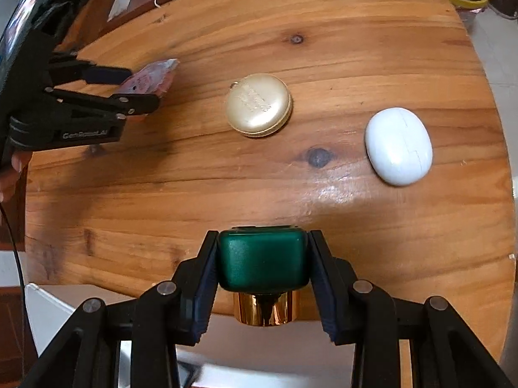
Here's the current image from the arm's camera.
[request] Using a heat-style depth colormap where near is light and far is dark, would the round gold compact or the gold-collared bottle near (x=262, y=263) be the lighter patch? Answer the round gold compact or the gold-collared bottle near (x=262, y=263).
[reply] the gold-collared bottle
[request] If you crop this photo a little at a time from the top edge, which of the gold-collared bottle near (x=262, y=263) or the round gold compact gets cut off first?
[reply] the round gold compact
